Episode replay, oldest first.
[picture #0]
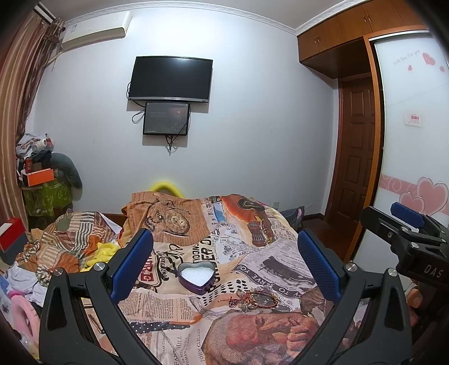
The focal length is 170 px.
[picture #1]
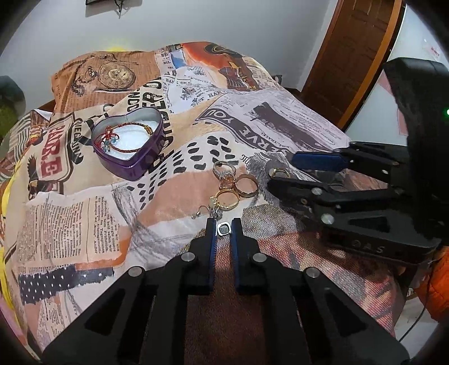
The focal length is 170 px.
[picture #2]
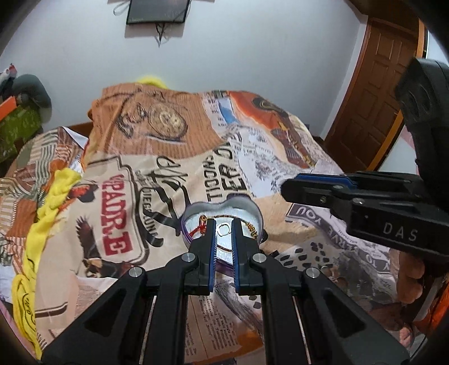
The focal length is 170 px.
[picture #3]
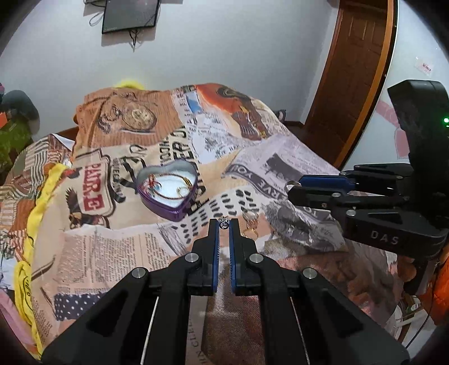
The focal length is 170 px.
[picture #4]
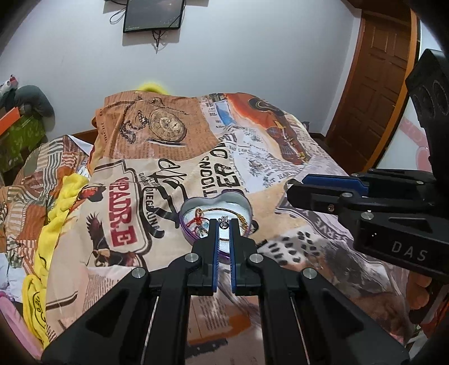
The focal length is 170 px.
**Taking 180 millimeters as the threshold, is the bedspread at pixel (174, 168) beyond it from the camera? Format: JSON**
{"answer": true}

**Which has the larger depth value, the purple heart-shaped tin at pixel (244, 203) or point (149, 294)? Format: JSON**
{"answer": "purple heart-shaped tin at pixel (244, 203)"}

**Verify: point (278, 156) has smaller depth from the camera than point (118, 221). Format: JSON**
{"answer": false}

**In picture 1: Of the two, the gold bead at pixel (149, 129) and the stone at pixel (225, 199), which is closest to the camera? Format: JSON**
{"answer": "stone"}

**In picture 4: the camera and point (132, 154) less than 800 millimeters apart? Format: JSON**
{"answer": true}

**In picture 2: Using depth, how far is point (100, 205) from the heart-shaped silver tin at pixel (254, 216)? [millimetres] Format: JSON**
{"answer_mm": 205}

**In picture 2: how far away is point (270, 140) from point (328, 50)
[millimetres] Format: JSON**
{"answer_mm": 1683}

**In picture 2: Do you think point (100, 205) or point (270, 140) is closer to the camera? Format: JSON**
{"answer": "point (100, 205)"}

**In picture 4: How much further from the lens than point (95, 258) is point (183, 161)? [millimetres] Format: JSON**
{"answer_mm": 267}

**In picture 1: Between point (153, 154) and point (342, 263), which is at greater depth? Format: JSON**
{"answer": "point (153, 154)"}

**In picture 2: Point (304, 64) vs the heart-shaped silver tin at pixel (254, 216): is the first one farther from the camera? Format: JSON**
{"answer": true}

